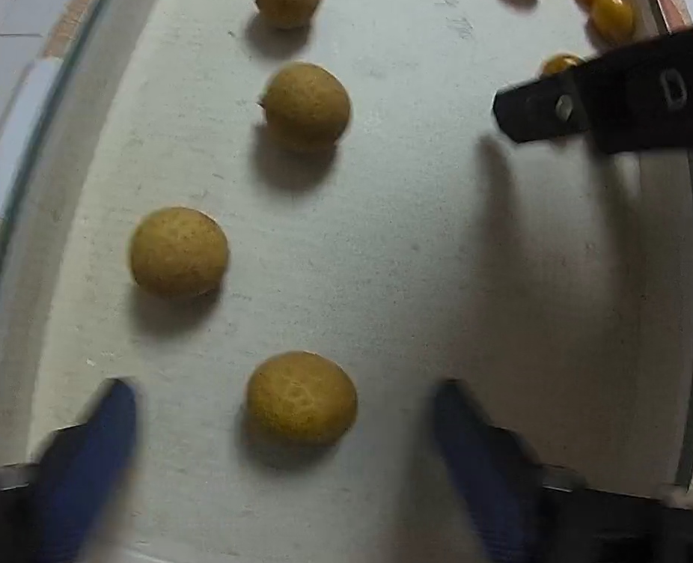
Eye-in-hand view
What's the z-distance of the shallow cream tray at column 429, row 275 from the camera?
[A] 22.1 centimeters [B] 58.6 centimeters [C] 13.6 centimeters [D] 36.0 centimeters
=> [C] 13.6 centimeters
For this image, determine the depth of the surface at column 492, row 289.
[A] 4.9 centimeters [B] 8.2 centimeters [C] 13.8 centimeters [D] 2.9 centimeters
=> [C] 13.8 centimeters
From this vantage point, how far off is the surface at column 524, row 403?
[A] 103.3 centimeters [B] 52.4 centimeters [C] 26.5 centimeters [D] 13.5 centimeters
=> [D] 13.5 centimeters
distance camera the surface at column 165, row 332
[A] 12.5 centimeters [B] 23.1 centimeters
=> [A] 12.5 centimeters
Need depth of the surface at column 448, row 326 from the camera.
[A] 13.5 centimeters [B] 7.5 centimeters
=> [A] 13.5 centimeters
The shallow cream tray at column 429, row 275 from the surface at column 274, row 505, distance?
[A] 15.7 centimeters [B] 8.1 centimeters [C] 58.4 centimeters [D] 30.2 centimeters
=> [B] 8.1 centimeters
